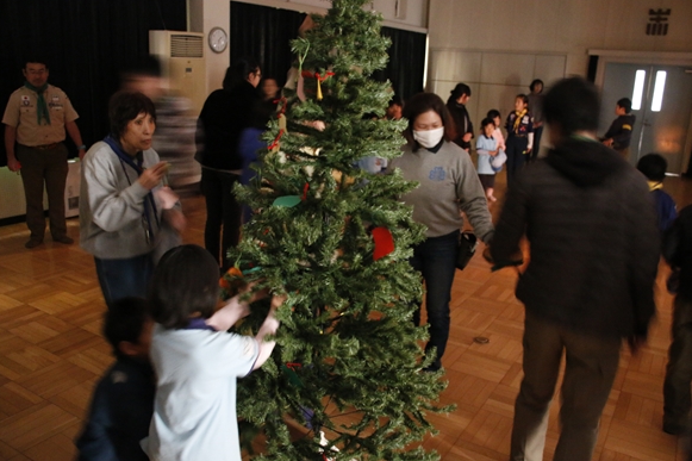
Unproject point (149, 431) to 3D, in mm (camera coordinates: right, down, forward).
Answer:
(-496, 508, 1523)

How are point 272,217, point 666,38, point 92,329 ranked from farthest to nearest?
1. point 666,38
2. point 92,329
3. point 272,217

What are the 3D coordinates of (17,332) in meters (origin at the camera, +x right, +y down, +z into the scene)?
(-1.91, 0.59, 3.51)

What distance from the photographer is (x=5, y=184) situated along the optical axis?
566cm

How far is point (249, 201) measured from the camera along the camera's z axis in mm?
1708

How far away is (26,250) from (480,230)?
4071 mm

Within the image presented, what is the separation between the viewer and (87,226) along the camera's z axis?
2.26m

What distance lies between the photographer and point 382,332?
5.62ft

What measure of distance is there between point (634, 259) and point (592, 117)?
1.45 ft

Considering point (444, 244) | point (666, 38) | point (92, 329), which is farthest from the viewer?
point (666, 38)

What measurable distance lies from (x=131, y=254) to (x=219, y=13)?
5771 mm

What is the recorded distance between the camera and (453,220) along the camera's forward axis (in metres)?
2.65

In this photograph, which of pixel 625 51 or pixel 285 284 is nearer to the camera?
pixel 285 284

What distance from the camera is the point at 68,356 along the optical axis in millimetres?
3246

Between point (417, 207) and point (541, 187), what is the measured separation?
0.84m

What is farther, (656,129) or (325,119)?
(656,129)

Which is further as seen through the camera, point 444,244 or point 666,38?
point 666,38

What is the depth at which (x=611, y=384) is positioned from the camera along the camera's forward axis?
6.49 ft

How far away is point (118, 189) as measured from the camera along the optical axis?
7.37ft

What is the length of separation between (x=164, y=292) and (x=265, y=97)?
2434 mm

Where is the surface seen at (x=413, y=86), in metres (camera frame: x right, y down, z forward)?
(1.37, -2.90, 12.16)

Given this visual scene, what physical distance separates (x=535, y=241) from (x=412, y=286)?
459 millimetres

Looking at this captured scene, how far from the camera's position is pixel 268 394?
173 centimetres
